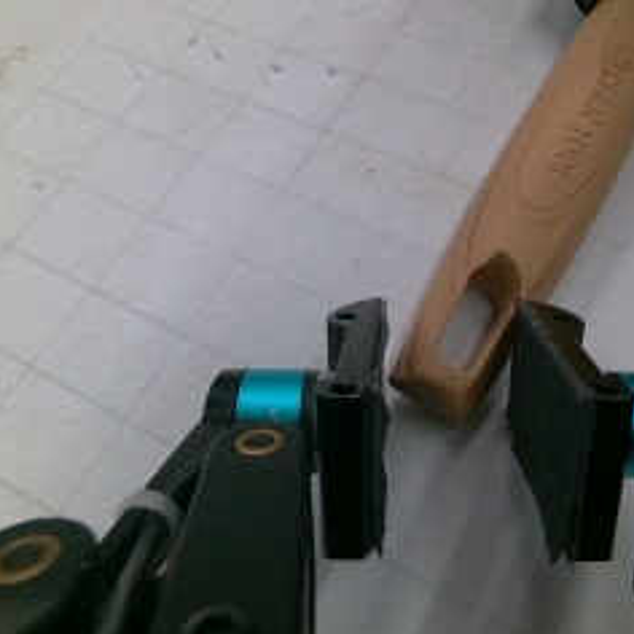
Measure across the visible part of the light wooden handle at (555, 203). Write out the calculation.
True size: about 2.0 cm
Edge pixels: (492, 167), (590, 223)
Size in the image = sqrt((590 - 492)^2 + (223 - 167)^2) = 113 px
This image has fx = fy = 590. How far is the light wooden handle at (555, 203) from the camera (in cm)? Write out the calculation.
Depth = focal length * true size / size in the image = 590 * 2.0 / 113 = 10.4 cm
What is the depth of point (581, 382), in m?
0.070
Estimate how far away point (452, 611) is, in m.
0.098
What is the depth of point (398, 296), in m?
0.122
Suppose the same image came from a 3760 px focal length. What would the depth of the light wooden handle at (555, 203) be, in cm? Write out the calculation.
Depth = focal length * true size / size in the image = 3760 * 2.0 / 113 = 66.5 cm
